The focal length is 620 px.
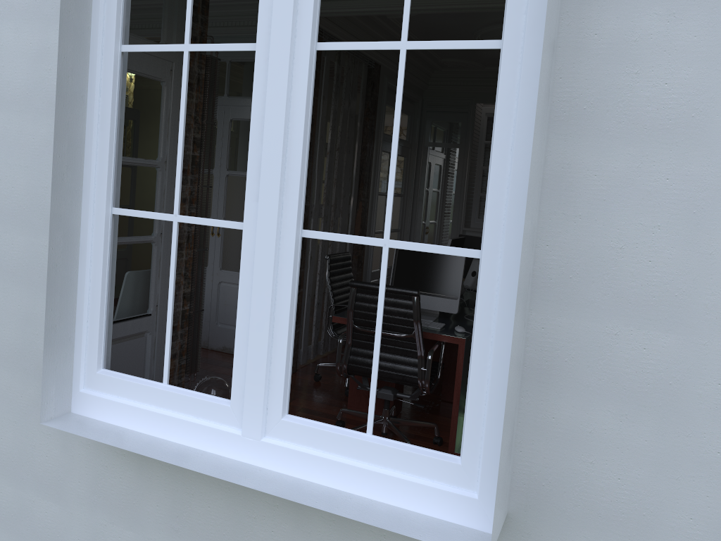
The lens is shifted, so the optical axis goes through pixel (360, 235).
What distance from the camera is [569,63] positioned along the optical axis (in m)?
1.64

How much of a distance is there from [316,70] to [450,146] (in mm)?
2824

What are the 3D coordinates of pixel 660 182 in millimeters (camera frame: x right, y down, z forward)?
(754, -133, 1566)

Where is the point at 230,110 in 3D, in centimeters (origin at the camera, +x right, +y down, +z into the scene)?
(-113, -109, 544)

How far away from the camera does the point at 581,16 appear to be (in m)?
1.62

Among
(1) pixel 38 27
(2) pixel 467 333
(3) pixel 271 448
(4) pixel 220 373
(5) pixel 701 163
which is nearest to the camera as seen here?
(5) pixel 701 163

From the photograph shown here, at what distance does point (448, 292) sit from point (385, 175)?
2918mm

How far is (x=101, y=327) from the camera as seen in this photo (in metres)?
2.15

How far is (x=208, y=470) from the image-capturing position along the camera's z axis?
1842 mm

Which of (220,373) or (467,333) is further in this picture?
(220,373)

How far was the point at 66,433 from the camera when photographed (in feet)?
7.84

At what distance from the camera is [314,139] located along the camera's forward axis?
16.5 ft

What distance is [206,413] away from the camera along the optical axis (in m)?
1.98

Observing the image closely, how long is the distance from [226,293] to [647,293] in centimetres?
441

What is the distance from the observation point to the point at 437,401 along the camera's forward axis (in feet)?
15.5

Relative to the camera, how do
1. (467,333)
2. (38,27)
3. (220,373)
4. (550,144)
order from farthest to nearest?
(220,373) → (467,333) → (38,27) → (550,144)

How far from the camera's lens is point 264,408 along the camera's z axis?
1887 mm

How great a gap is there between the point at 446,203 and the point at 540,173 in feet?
24.3

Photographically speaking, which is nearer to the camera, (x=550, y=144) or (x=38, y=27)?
(x=550, y=144)

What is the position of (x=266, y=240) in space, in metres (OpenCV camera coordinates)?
(-0.28, 0.01, 1.86)

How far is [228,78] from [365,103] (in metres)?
1.33

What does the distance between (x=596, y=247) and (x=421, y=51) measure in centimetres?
507

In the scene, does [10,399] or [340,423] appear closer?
[10,399]
